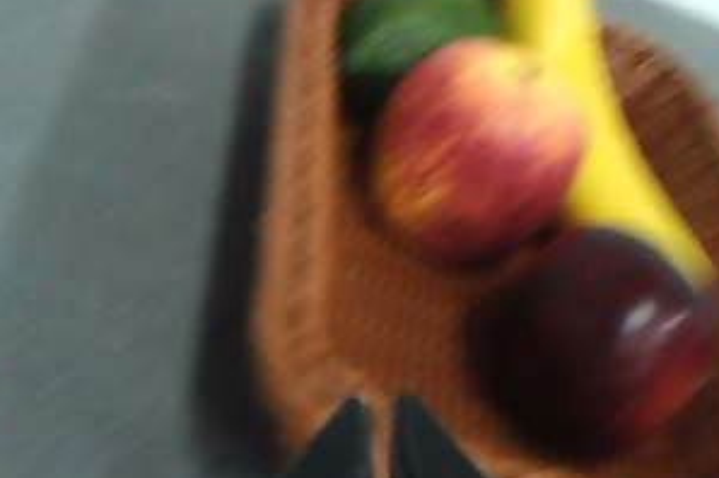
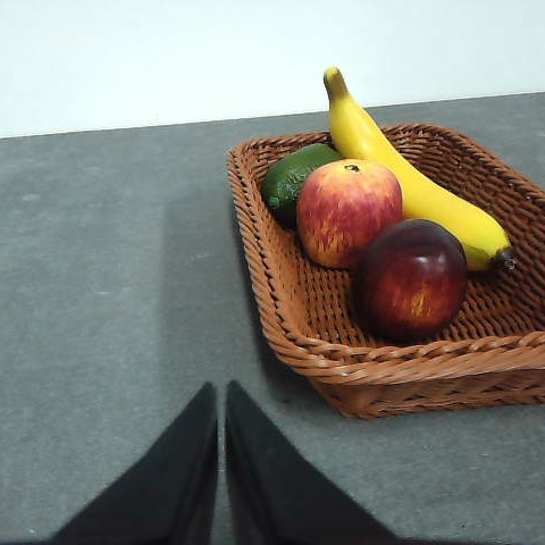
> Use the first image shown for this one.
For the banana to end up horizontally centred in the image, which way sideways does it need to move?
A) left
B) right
A
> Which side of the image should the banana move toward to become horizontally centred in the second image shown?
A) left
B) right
A
